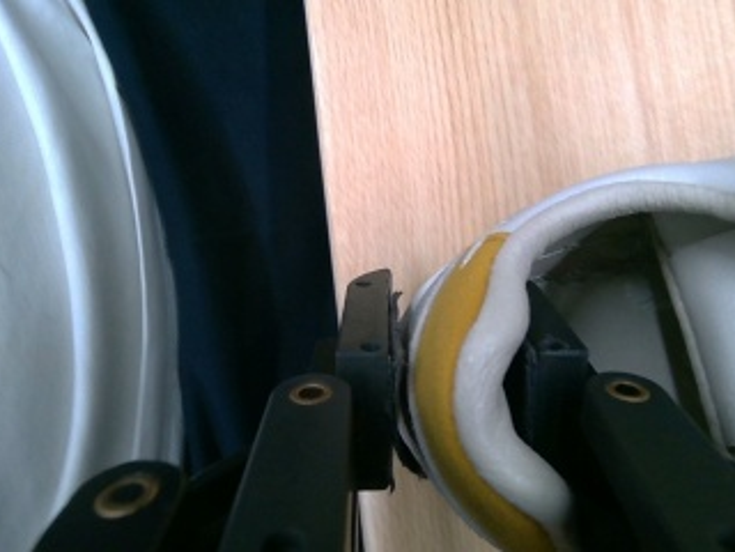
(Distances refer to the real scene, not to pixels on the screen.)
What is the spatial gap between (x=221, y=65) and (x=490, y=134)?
85 millimetres

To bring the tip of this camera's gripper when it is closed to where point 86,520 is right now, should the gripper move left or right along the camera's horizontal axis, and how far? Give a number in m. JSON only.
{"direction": "left", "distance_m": 0.046}

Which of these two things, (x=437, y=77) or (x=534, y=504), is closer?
(x=534, y=504)

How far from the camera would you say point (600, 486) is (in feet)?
0.204

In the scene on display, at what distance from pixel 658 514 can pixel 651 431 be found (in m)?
0.014

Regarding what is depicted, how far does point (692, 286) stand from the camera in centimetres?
8.9

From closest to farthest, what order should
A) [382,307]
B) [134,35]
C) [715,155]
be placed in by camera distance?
[382,307] < [715,155] < [134,35]

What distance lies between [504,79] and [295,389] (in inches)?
4.10

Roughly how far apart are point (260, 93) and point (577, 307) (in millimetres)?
109

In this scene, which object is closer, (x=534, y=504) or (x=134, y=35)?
(x=534, y=504)

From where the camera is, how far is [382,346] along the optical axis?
7.7 centimetres

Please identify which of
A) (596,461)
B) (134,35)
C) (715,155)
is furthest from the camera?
(134,35)

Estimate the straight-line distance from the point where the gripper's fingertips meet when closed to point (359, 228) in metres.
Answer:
0.036

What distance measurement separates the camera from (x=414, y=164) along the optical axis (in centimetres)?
13.5

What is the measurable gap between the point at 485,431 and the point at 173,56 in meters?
0.151

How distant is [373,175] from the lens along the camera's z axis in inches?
5.40

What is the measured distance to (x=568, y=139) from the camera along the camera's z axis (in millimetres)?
129

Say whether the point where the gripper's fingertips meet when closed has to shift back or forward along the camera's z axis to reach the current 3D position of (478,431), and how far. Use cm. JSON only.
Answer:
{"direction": "back", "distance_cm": 4.3}

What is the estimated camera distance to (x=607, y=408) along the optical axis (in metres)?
0.064

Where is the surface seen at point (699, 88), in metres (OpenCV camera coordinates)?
(0.086, -0.049, 0.124)

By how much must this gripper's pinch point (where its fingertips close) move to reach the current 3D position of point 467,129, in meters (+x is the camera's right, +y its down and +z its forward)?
(0.012, -0.046, 0.022)

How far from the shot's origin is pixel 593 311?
0.346ft

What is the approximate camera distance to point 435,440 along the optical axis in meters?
0.073

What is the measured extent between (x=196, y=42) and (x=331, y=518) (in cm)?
15.2

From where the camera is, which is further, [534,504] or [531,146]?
[531,146]

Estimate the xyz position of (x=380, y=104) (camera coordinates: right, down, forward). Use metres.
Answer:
(0.004, -0.048, 0.139)

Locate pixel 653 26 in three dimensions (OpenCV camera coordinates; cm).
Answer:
(7.6, -6.6, 12.7)
